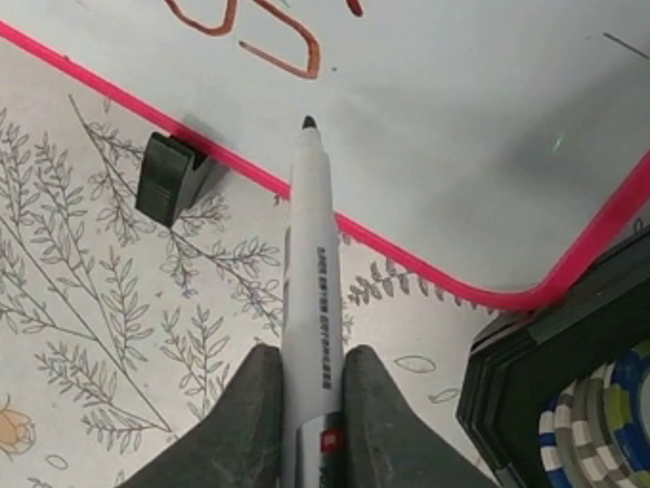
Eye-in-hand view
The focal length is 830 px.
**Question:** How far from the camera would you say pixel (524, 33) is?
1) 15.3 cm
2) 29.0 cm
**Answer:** 1)

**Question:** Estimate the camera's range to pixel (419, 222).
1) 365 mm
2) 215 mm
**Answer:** 2)

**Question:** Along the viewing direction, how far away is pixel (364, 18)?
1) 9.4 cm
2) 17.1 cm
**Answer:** 2)

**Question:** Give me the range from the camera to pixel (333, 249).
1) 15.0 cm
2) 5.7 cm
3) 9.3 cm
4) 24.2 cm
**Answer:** 1)

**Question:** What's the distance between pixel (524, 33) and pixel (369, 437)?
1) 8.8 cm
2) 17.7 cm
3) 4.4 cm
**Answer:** 1)

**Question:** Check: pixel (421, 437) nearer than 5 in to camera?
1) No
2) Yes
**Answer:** 2)

